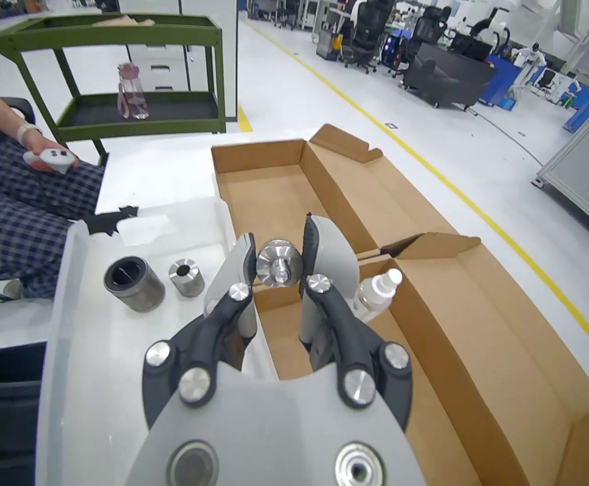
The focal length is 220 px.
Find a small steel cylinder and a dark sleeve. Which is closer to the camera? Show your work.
Small steel cylinder: pixel (186, 278), depth ~ 29.4 cm
Dark sleeve: pixel (134, 283), depth ~ 26.1 cm
Compare the depths: 26.1 < 29.4
Answer: dark sleeve
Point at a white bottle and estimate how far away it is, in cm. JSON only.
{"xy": [375, 292], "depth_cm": 23.5}
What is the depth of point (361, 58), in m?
3.762
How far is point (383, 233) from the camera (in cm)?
36.5
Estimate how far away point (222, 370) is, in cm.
6.2
